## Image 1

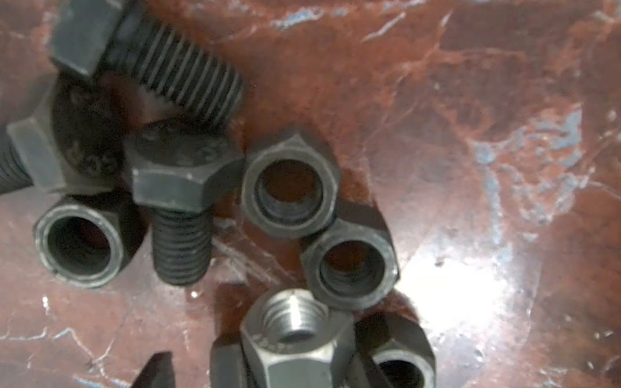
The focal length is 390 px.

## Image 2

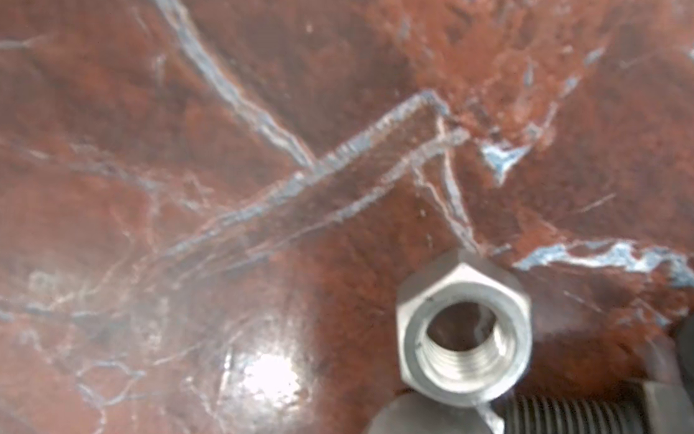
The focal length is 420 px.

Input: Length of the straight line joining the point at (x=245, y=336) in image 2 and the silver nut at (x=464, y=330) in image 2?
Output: ~4.4cm
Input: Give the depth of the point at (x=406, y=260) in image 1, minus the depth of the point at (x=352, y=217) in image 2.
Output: 2.5cm
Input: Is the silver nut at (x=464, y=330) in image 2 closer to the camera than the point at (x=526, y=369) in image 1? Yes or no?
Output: Yes
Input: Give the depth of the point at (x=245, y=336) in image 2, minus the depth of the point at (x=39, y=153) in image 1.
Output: 2.2cm
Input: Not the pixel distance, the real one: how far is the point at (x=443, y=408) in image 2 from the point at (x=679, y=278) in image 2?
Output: ~5.4cm
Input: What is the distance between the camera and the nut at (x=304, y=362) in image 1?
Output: ~8.6cm
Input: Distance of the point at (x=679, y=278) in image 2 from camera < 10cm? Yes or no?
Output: Yes
